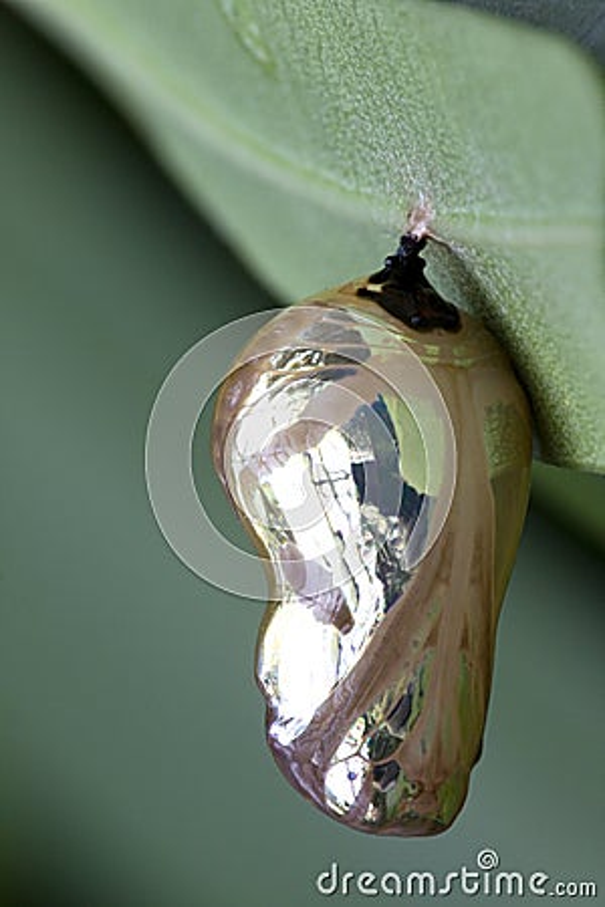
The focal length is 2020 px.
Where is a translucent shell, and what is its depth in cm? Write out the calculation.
Location: (376, 547)
Opposite edges: (364, 281), (388, 833)
Apparent span = √((388 − 364)² + (833 − 281)²) = 553 px
Real span ≈ 1.8 cm
Distance from the camera = focal length × real span / apparent span = 2020 × 1.8 / 553 = 6.6 cm
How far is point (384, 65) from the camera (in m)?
0.063
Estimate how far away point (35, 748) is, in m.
0.096
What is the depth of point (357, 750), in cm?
6.6
